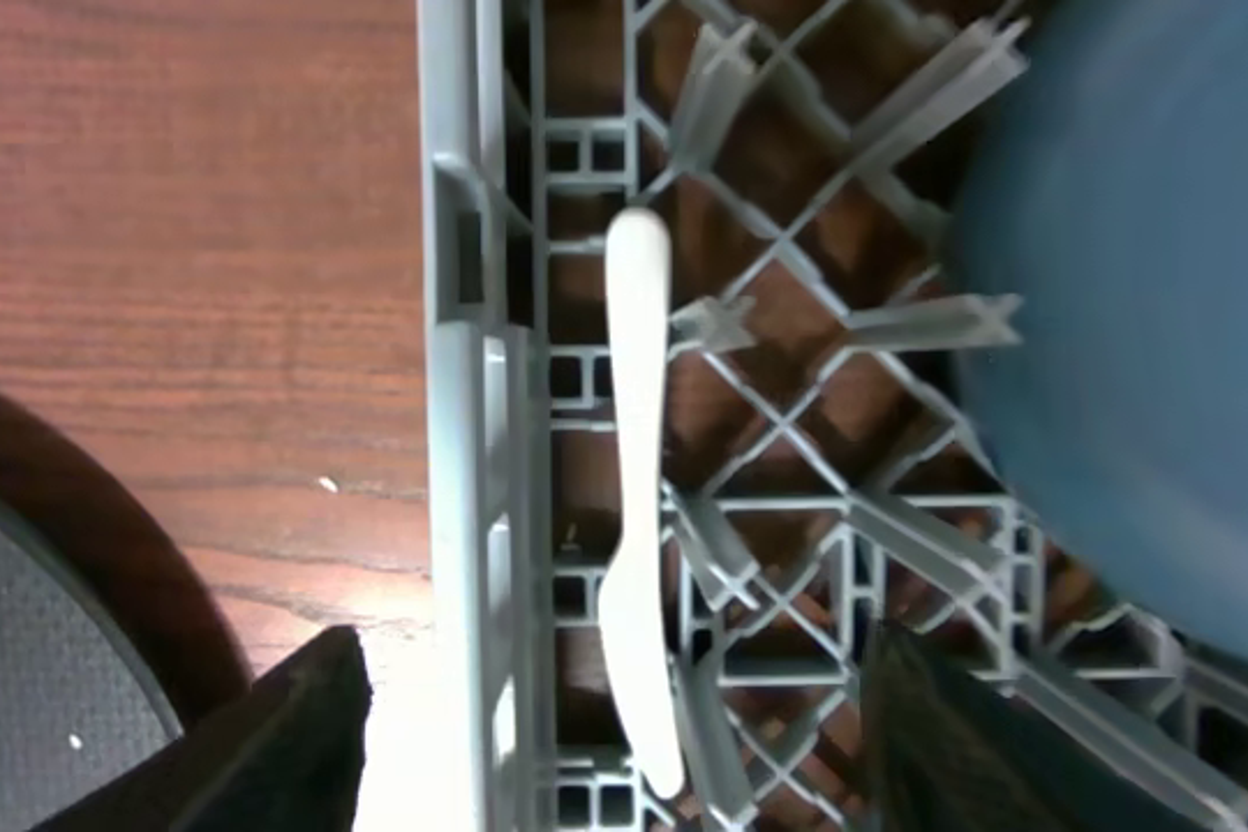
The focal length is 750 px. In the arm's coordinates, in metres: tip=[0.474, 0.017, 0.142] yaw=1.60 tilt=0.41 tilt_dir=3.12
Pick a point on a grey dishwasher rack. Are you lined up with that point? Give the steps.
Grey dishwasher rack: pixel (463, 347)
Where the gripper would land: (607, 512)
Gap right in the image: about -0.028 m
Gap up in the image: about 0.046 m
Image right, in the arm's axes = (cos(yaw), sin(yaw)) = (cos(1.60), sin(1.60)) = (-0.029, 1.000)
Image up, in the arm's axes = (-sin(yaw), cos(yaw)) = (-1.000, -0.029)
Move = gap right * image right + gap up * image up = -0.028 * (-0.029, 1.000) + 0.046 * (-1.000, -0.029) = (-0.045, -0.029) m
New position = tip + move = (0.474, 0.017) + (-0.045, -0.029) = (0.429, -0.012) m
Length of the move = sqrt((-0.045)^2 + (-0.029)^2) = 0.054 m
Lined up (within 0.02 m)? 0.054 >= 0.02, so no
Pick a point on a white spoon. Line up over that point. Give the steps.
White spoon: pixel (643, 532)
Where the gripper would land: (607, 512)
Gap right in the image: about 0.011 m
Gap up in the image: about -0.003 m
Image right, in the arm's axes = (cos(yaw), sin(yaw)) = (cos(1.60), sin(1.60)) = (-0.029, 1.000)
Image up, in the arm's axes = (-sin(yaw), cos(yaw)) = (-1.000, -0.029)
Move = gap right * image right + gap up * image up = 0.011 * (-0.029, 1.000) + (-0.003) * (-1.000, -0.029) = (0.003, 0.011) m
New position = tip + move = (0.474, 0.017) + (0.003, 0.011) = (0.477, 0.028) m
Length of the move = sqrt(0.003^2 + 0.011^2) = 0.011 m
Lined up before the move (within 0.02 m)? 0.011 < 0.02, so yes
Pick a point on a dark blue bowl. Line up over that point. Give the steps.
Dark blue bowl: pixel (1177, 303)
Where the gripper would land: (607, 512)
Gap right in the image: about 0.110 m
Gap up in the image: about 0.055 m
Image right, in the arm's axes = (cos(yaw), sin(yaw)) = (cos(1.60), sin(1.60)) = (-0.029, 1.000)
Image up, in the arm's axes = (-sin(yaw), cos(yaw)) = (-1.000, -0.029)
Move = gap right * image right + gap up * image up = 0.110 * (-0.029, 1.000) + 0.055 * (-1.000, -0.029) = (-0.058, 0.108) m
New position = tip + move = (0.474, 0.017) + (-0.058, 0.108) = (0.416, 0.125) m
Length of the move = sqrt((-0.058)^2 + 0.108^2) = 0.123 m
Lined up before the move (within 0.02 m)? 0.123 >= 0.02, so no
